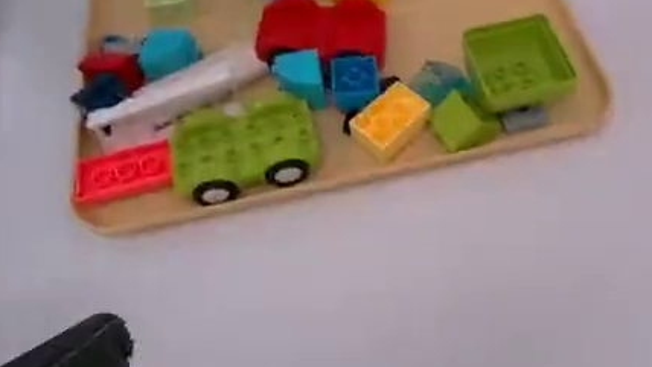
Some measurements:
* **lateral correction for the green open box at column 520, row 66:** right
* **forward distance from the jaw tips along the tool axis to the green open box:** 33.4cm
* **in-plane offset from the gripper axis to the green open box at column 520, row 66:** right 7.5cm; down 7.6cm
